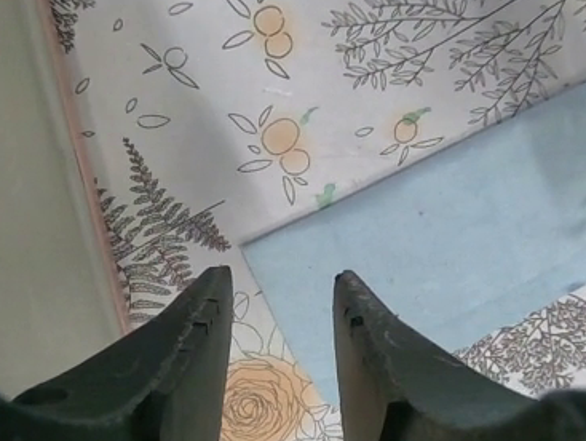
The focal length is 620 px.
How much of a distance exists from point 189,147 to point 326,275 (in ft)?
0.214

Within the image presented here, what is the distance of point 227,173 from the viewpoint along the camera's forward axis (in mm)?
204

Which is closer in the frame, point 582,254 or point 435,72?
point 435,72

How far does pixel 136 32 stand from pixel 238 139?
0.150 feet

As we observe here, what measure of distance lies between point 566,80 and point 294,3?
0.101m

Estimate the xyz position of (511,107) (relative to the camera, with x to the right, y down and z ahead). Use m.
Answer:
(0.077, -0.040, 0.217)

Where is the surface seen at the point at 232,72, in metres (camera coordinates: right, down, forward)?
(-0.019, -0.047, 0.196)

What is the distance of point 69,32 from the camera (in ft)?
0.606

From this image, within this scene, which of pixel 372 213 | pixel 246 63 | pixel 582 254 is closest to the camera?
pixel 246 63

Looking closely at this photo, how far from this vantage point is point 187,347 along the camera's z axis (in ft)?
0.316

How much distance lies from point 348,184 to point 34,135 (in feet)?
0.336

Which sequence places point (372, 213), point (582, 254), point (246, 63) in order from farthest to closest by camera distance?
point (582, 254) → point (372, 213) → point (246, 63)

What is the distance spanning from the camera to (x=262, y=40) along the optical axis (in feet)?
0.642

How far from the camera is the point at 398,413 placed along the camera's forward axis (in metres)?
0.072

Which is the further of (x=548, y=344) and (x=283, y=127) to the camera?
(x=548, y=344)

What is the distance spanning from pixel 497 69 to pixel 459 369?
0.496 ft

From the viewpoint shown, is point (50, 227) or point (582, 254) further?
point (582, 254)

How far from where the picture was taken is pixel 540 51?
0.214 m

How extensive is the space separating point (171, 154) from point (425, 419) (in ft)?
0.504

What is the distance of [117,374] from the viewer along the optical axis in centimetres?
8.4

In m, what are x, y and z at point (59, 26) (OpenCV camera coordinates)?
(-0.070, -0.058, 0.184)

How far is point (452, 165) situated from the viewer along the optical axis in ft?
0.717

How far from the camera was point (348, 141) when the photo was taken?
0.687 feet
